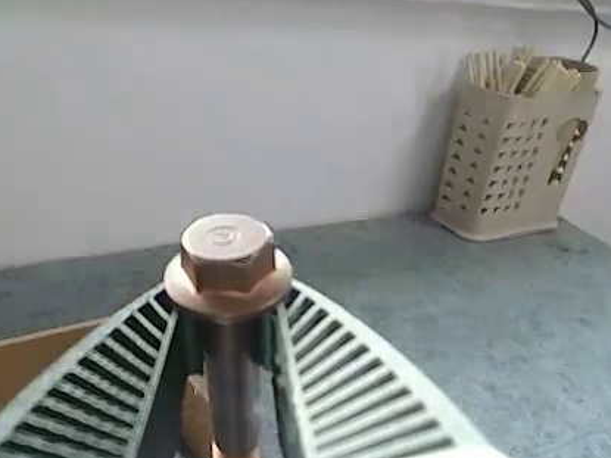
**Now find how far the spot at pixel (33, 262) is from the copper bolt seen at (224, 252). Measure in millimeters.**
~454 millimeters.

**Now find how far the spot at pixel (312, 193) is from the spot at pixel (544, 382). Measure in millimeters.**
~261 millimeters.

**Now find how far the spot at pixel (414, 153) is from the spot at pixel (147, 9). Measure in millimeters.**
~334 millimeters.

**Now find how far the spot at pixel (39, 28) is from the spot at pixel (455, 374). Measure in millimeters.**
~380 millimeters.

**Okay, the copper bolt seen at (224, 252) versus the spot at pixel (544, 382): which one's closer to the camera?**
The copper bolt seen at (224, 252).

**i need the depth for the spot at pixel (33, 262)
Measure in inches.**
~20.4 inches.

